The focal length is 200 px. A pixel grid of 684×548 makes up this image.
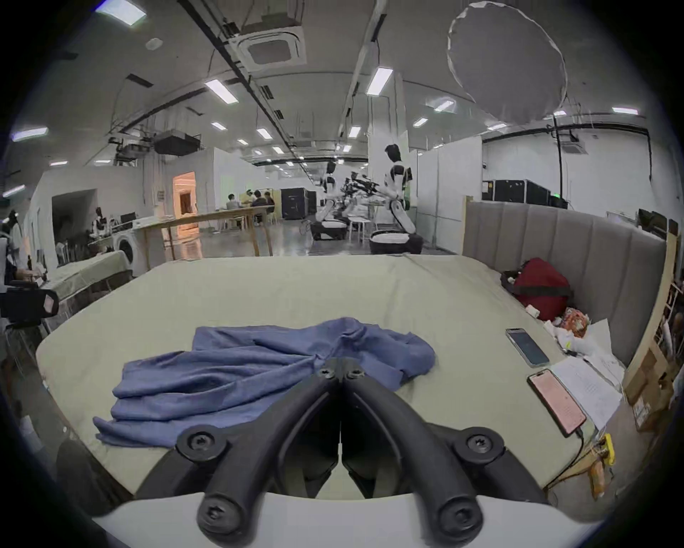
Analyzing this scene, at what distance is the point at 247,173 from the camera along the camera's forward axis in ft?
21.78

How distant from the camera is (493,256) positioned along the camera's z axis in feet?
2.69

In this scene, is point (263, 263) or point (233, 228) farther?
point (233, 228)

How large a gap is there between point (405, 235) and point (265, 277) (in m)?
2.11

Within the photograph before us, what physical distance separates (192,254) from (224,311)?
4.15 meters

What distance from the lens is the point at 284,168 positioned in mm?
6922

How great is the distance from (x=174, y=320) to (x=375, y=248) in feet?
7.83

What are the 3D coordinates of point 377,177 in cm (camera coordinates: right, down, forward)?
(103.4, -280.1, 538.4)

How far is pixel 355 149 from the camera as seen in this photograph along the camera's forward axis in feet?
23.01

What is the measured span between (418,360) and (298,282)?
1.746 feet

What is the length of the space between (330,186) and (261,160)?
5.18 meters

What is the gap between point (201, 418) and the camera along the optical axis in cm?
20.0

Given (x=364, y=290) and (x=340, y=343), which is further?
(x=364, y=290)

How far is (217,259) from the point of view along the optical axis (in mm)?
1084

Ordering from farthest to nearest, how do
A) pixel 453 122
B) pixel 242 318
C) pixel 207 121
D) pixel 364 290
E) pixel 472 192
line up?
pixel 453 122 > pixel 207 121 > pixel 472 192 > pixel 364 290 > pixel 242 318

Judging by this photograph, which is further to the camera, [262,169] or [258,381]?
[262,169]

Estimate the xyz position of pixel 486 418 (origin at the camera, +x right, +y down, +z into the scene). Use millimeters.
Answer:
(223, 222, 206)

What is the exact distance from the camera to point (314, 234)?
382.6 centimetres

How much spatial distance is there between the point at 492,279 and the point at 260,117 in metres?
7.84

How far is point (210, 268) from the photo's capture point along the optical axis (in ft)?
3.00

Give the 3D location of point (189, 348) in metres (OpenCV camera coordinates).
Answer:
(-0.341, 0.165, 0.350)

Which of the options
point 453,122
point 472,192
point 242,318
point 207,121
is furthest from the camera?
point 453,122

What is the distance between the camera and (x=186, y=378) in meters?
0.24
